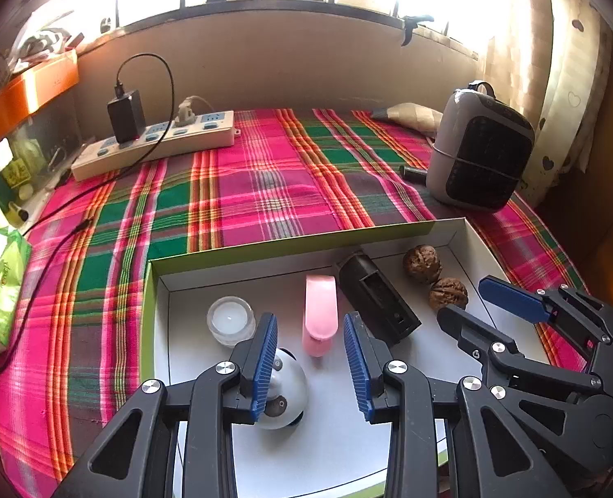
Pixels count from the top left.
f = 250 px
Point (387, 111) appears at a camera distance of 0.394 m.
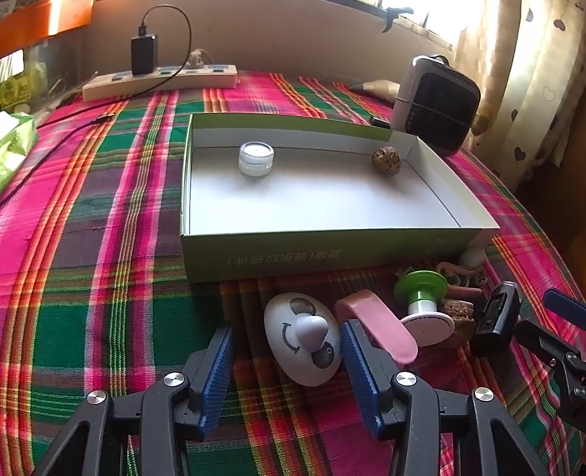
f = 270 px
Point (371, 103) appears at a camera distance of 0.471 m.
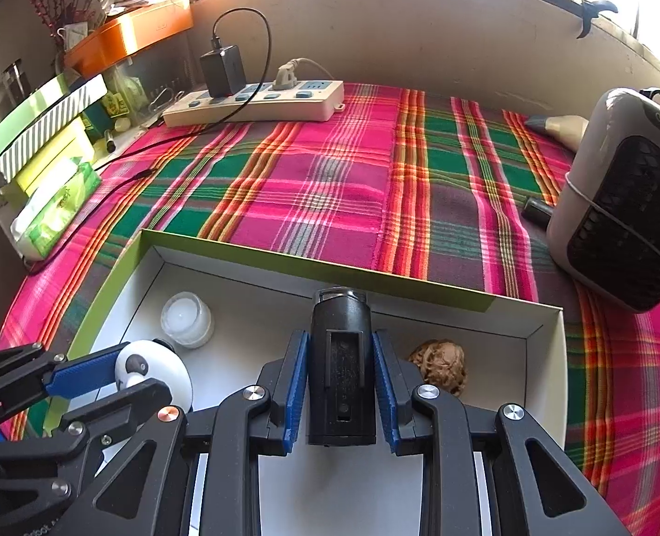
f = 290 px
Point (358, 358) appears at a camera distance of 0.104 m.
